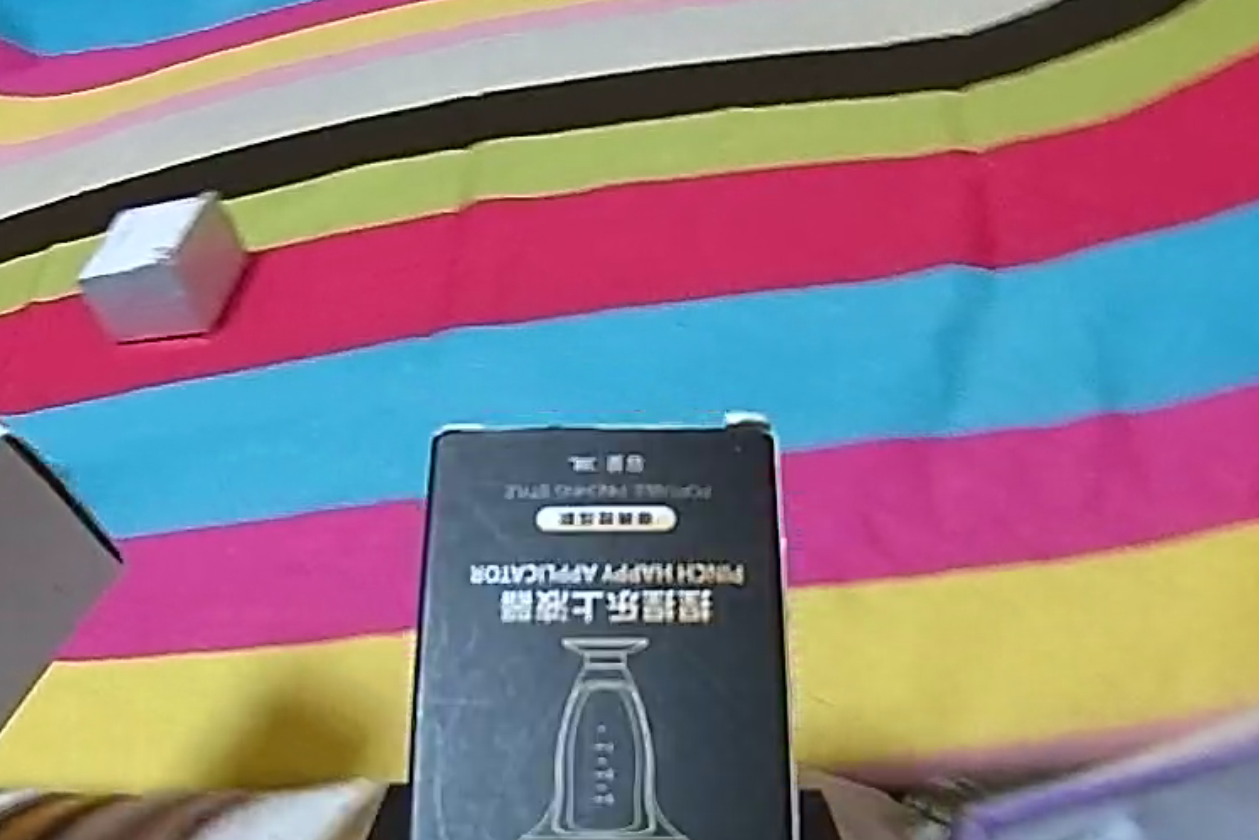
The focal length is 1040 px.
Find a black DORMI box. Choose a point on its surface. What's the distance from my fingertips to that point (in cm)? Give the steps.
Where the fingertips would meet: pixel (616, 830), depth ≈ 12.9 cm
Black DORMI box: pixel (605, 790), depth ≈ 9.6 cm
Ahead = object depth - fingertip depth = 9.6 - 12.9 = -3.3 cm
Right of the fingertips ≈ -0.1 cm
Down from the fingertips ≈ -1.3 cm
Straight-line distance = √(ahead² + right² + down²) = √((-3.3)² + (-0.1)² + (-1.3)²) = 3.5 cm
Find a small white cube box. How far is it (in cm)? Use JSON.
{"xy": [166, 272], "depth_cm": 31.6}
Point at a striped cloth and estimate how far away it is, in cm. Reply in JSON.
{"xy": [1027, 90], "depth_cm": 34.0}
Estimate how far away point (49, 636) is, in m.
0.145
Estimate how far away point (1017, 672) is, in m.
0.218
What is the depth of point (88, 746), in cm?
24.8
